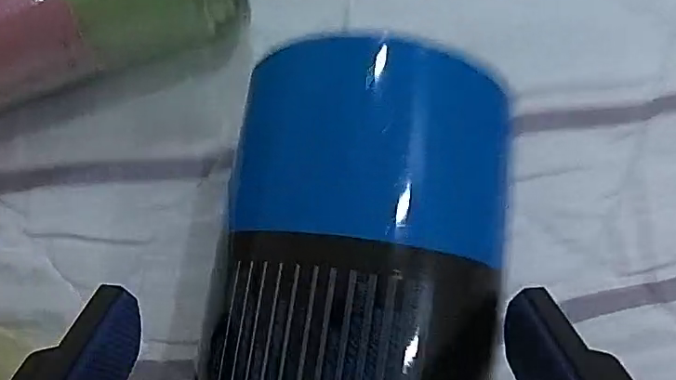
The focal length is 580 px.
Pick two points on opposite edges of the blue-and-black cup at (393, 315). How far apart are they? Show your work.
Real span ~ 6.2 cm
Edge pixels: (211, 285), (497, 333)
Apparent span = sqrt((497 - 211)**2 + (333 - 285)**2) = 290 px
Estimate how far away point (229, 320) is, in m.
0.11
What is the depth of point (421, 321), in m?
0.10
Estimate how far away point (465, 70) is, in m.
0.12
